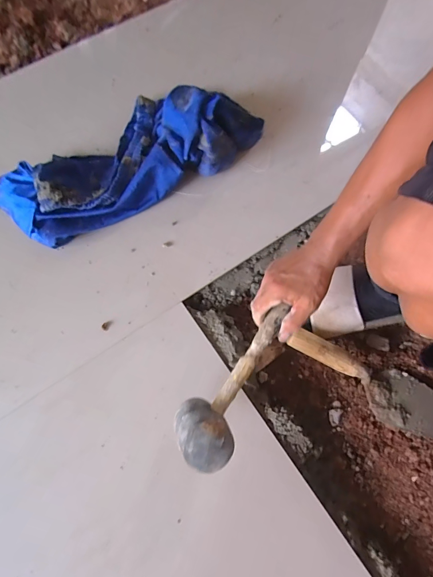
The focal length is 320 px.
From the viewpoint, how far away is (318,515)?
0.420 metres

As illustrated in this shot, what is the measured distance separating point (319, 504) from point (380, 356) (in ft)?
0.813

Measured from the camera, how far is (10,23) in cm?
73.8

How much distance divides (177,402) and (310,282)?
0.836 ft

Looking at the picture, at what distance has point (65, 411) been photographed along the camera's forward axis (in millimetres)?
462

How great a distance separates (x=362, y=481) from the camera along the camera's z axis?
0.473 meters

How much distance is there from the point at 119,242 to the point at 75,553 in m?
0.446

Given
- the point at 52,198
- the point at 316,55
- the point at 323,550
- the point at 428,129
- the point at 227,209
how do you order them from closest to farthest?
the point at 428,129 → the point at 323,550 → the point at 52,198 → the point at 227,209 → the point at 316,55

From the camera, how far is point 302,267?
39.9 cm

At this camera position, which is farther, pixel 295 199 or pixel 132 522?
pixel 295 199

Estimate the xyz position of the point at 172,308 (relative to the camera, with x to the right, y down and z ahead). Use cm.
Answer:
(-7.1, 3.2, 51.5)

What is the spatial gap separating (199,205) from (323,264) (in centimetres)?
27.1

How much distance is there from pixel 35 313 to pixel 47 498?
265 mm

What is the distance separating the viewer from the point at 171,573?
1.350ft

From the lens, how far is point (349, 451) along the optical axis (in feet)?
1.611

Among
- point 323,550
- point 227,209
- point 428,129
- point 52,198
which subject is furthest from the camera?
point 227,209

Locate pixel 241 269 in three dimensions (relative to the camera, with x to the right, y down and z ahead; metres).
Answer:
(0.042, -0.033, 0.550)

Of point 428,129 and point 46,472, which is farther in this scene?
point 46,472

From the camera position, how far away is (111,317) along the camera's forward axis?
509mm

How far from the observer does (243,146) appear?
0.599m

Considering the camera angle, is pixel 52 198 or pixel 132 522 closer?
pixel 132 522

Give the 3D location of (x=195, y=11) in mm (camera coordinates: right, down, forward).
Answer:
(-46, -589, 700)

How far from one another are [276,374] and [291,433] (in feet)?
0.321
